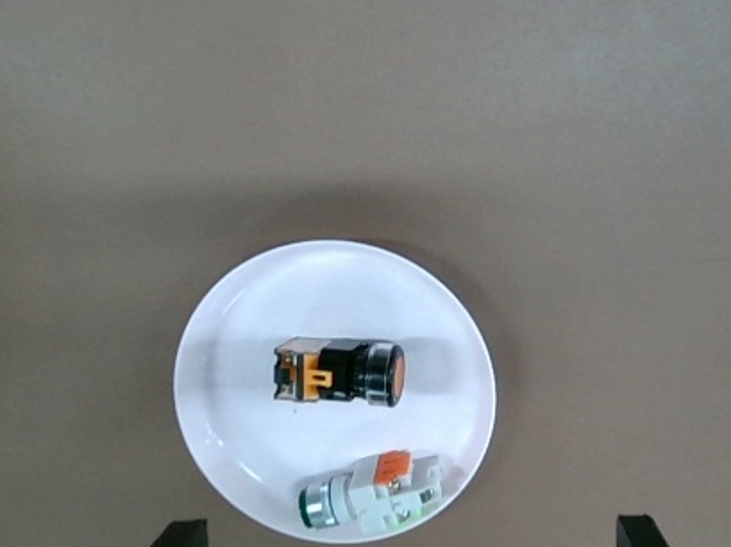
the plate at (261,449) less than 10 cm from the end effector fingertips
no
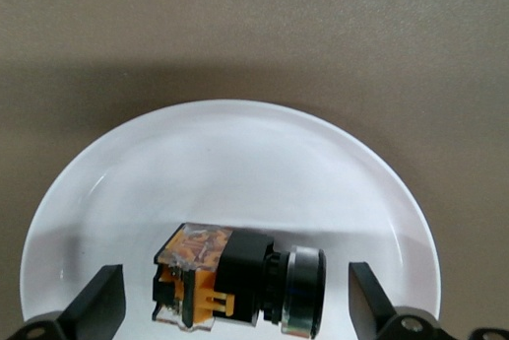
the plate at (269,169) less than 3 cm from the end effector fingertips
no
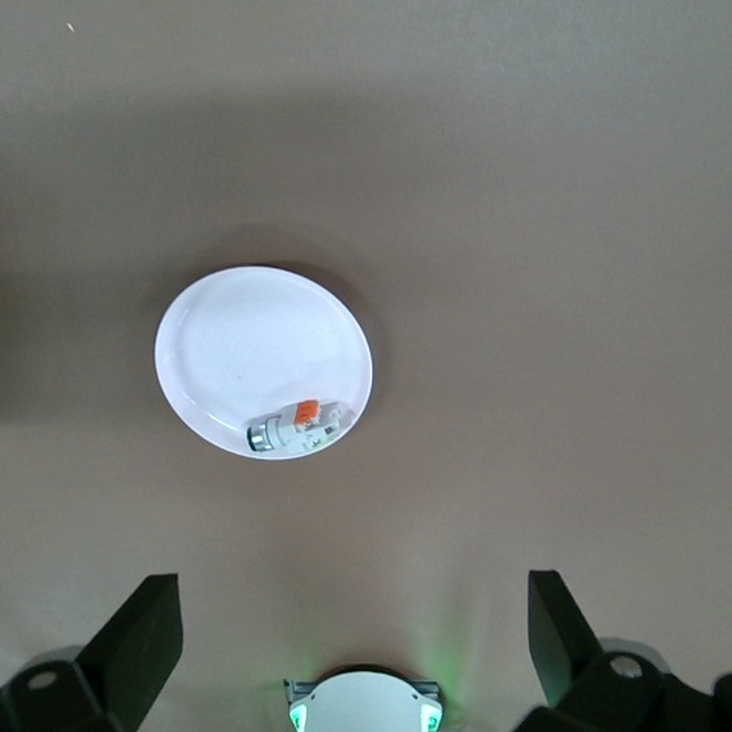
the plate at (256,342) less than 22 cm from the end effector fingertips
no
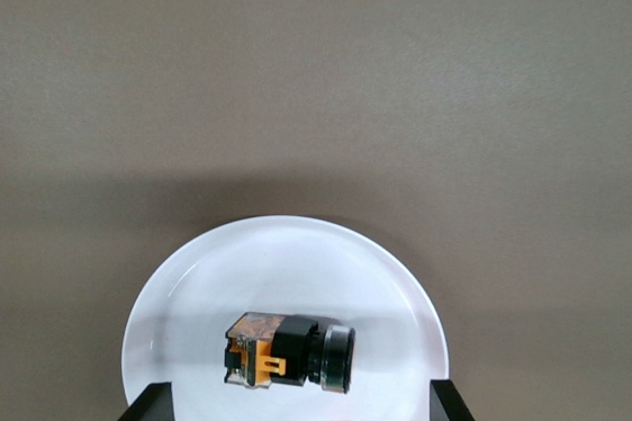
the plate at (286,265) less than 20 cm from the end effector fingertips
yes
